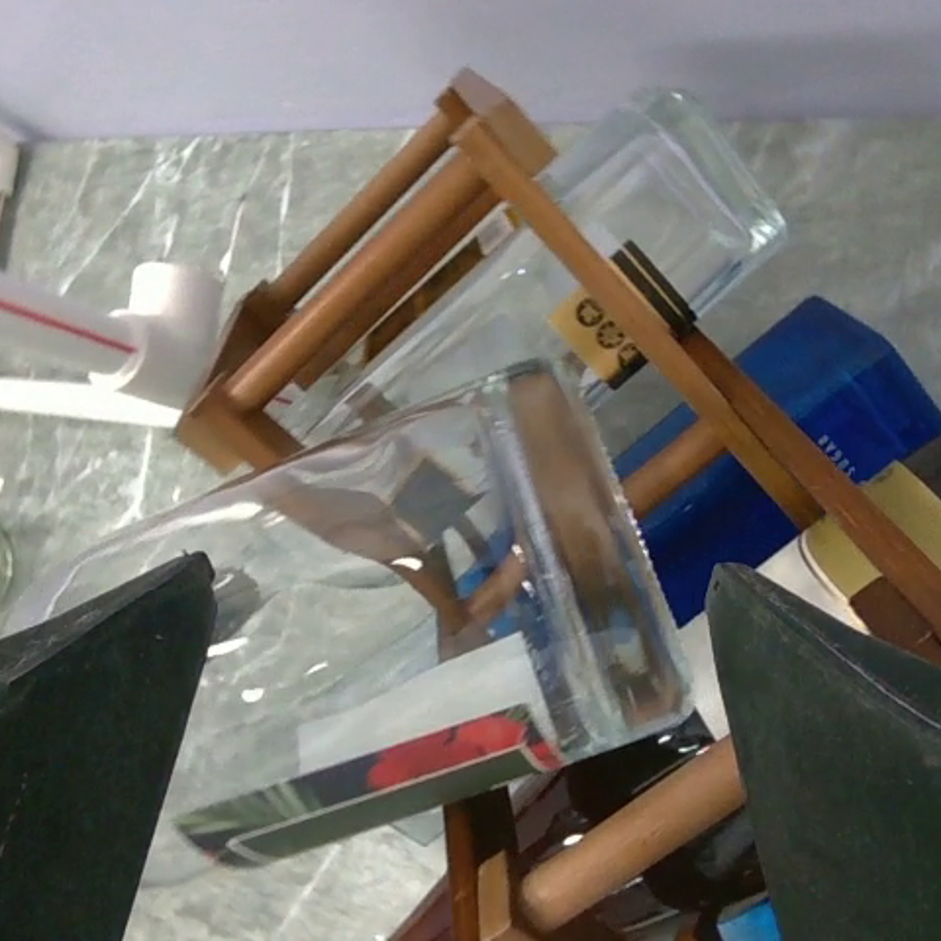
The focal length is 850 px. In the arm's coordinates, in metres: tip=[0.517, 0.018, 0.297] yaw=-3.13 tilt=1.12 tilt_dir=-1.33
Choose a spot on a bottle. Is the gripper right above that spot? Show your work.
Bottle: pixel (649, 181)
Where the gripper would land: (490, 578)
Offset right in the image ≈ 0.010 m
Offset up in the image ≈ 0.126 m
Image right, in the arm's axes = (cos(yaw), sin(yaw)) = (cos(-3.13), sin(-3.13)) = (-1.000, -0.012)
Image up, in the arm's axes = (-sin(yaw), cos(yaw)) = (0.012, -1.000)
Move = offset right × image right + offset up × image up = 0.010 × (-1.000, -0.012) + 0.126 × (0.012, -1.000) = (-0.008, -0.126) m
Target = tip + move = (0.517, 0.018) + (-0.008, -0.126) = (0.509, -0.108) m
Length of the move = √((-0.008)² + (-0.126)²) = 0.126 m
Lined up (within 0.02 m)? 0.126 ≥ 0.02, so no
